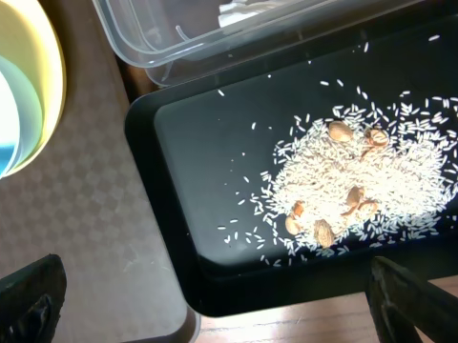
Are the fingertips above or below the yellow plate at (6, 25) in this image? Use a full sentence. In the image, the fingertips are below the yellow plate at (6, 25).
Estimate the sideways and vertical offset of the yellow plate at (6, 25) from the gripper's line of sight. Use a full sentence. The lateral and vertical move bringing the gripper in line with the yellow plate at (6, 25) is 6.7 in to the left and 3.0 in up.
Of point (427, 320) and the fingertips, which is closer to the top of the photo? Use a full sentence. The fingertips are nearer the top of the photo than point (427, 320).
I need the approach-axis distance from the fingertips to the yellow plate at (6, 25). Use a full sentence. Along the gripper's pointing direction, the yellow plate at (6, 25) lies ahead of the fingertips by 8.1 in.
